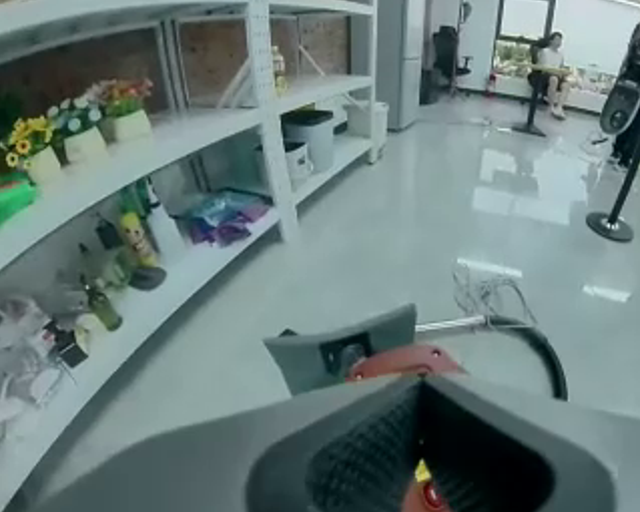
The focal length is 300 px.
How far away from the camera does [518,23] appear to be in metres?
3.24

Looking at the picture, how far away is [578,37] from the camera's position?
2.77 meters

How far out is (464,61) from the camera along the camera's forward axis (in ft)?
13.05

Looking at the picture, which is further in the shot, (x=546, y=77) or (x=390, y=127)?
(x=546, y=77)

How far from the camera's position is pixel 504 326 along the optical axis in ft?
2.65

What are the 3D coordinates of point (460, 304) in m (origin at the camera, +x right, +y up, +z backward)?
(0.463, -0.171, -0.942)

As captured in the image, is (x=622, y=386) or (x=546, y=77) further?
(x=546, y=77)

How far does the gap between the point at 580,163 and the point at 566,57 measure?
3.11 m

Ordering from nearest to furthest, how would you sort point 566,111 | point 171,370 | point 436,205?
point 171,370 → point 436,205 → point 566,111

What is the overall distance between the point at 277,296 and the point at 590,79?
5433mm

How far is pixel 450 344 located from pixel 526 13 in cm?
530.0

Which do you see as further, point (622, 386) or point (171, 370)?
point (171, 370)

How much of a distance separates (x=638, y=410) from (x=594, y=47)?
5286 mm

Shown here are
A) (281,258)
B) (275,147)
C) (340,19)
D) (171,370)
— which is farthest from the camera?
(340,19)

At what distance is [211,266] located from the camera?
104.6 centimetres

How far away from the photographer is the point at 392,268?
1.15m

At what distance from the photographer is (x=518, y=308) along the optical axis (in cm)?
87.2

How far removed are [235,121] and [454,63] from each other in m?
4.32

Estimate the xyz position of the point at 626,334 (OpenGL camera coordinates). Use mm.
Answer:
(994, -296, -661)

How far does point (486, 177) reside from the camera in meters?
1.68

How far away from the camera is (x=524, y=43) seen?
10.903ft

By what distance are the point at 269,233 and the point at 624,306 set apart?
5.025 feet

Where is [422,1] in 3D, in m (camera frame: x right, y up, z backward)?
(0.715, 2.212, -2.024)
